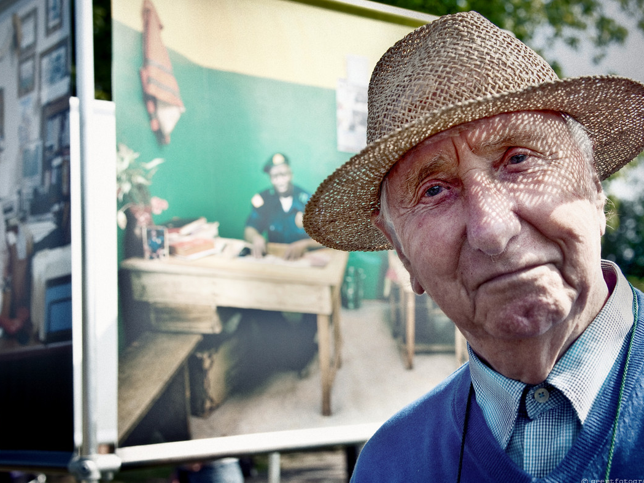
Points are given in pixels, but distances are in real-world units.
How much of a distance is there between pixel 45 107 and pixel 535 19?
8834 millimetres

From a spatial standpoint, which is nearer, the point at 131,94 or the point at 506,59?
the point at 506,59

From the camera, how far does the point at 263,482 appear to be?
450 centimetres

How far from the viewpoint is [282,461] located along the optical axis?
18.5ft

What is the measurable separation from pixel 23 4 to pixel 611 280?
3.35 m

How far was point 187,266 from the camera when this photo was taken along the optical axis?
3.14 meters

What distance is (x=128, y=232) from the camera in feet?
9.63

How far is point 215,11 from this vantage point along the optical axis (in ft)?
10.7

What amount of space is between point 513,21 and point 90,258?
8.47 m

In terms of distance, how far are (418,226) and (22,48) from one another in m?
2.83

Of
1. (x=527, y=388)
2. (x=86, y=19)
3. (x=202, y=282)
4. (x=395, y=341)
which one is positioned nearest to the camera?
(x=527, y=388)

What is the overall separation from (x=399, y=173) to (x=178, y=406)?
225cm

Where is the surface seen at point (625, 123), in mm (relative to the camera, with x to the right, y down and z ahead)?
(845, -330, 1439)

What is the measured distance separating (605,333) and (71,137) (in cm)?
259

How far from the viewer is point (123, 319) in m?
2.90

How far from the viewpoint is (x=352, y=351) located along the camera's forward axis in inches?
141

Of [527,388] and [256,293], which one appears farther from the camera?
[256,293]

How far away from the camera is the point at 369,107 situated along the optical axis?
1.53 m

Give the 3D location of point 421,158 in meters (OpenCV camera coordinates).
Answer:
(0.25, -0.21, 1.32)

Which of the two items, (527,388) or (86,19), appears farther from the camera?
(86,19)

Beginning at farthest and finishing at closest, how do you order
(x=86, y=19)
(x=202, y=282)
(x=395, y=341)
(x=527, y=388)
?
(x=395, y=341), (x=202, y=282), (x=86, y=19), (x=527, y=388)

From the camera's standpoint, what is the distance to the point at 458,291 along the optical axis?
1.24m

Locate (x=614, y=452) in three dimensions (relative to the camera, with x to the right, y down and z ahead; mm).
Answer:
(628, 452, 1109)
